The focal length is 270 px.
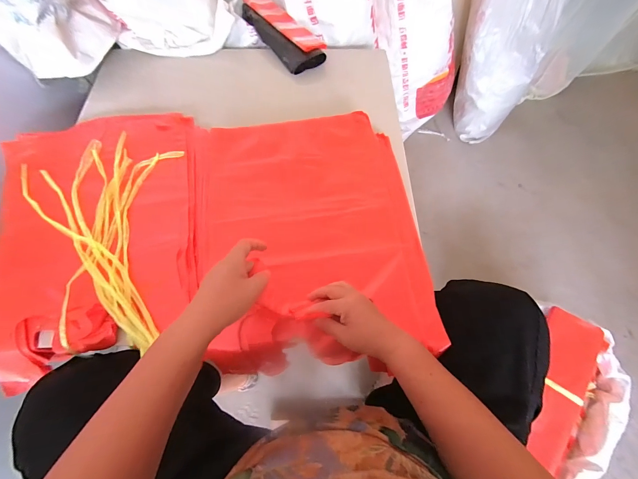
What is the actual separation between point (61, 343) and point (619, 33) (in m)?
2.182

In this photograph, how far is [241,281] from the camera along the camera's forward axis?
35.2 centimetres

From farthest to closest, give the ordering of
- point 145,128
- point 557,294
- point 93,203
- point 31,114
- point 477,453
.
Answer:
point 557,294 > point 31,114 > point 145,128 > point 93,203 > point 477,453

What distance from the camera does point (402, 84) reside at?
3.321ft

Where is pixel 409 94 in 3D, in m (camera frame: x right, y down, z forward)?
(0.342, -0.551, 1.043)

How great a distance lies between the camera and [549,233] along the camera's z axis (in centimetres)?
106.7

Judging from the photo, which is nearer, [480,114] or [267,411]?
[267,411]

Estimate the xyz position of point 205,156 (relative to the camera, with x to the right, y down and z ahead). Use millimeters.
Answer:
(-248, -180, 599)

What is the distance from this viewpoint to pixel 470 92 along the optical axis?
1.060m

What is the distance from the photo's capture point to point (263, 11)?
78.2 cm

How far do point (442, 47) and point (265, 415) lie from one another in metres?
1.306

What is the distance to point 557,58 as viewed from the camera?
1.262m

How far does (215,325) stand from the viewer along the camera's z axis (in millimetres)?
325

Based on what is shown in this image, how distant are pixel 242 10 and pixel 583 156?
152.1 centimetres

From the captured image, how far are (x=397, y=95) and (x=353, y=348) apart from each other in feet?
3.248

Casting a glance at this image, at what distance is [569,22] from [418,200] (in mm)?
975

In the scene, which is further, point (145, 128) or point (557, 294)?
point (557, 294)

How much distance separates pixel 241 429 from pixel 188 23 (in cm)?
99.3

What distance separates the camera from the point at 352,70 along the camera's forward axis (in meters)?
0.796

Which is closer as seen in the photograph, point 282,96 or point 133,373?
point 133,373

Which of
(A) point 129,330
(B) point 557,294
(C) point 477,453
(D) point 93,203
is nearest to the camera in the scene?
(C) point 477,453

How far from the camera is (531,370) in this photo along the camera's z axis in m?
0.418

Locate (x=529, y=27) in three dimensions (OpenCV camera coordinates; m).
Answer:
(0.674, -0.681, 0.880)
